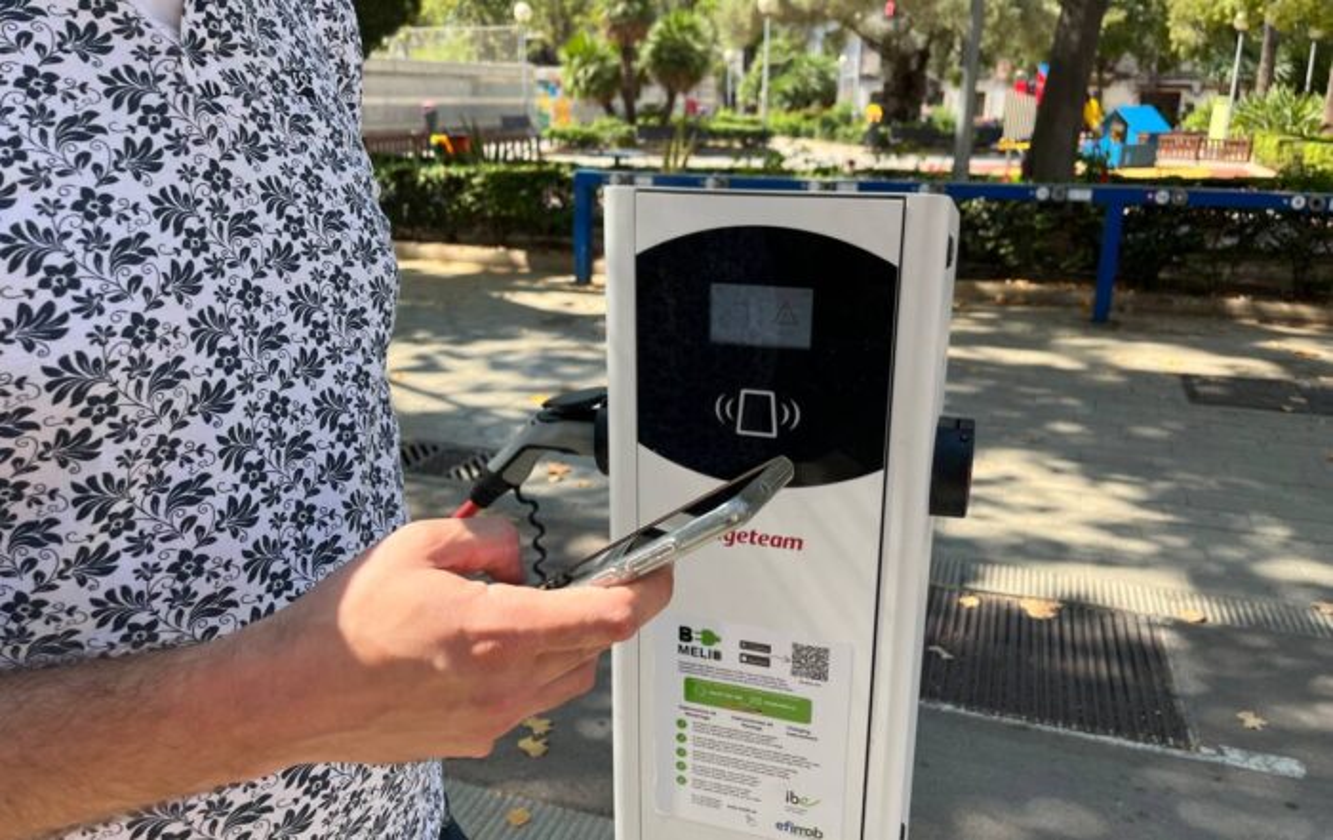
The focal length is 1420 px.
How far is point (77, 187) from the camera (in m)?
0.615
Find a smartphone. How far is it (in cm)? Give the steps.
Location: (678, 530)
Endpoints: (541, 587), (795, 471)
Span in the image = sqrt((795 - 541)**2 + (587 - 471)**2) = 279 px
True span ~ 12.5 cm
Depth = focal length * true span / span in the image = 1420 * 12.5 / 279 = 63.6 cm
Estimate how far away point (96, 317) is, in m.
0.614
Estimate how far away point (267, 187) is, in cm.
65.8
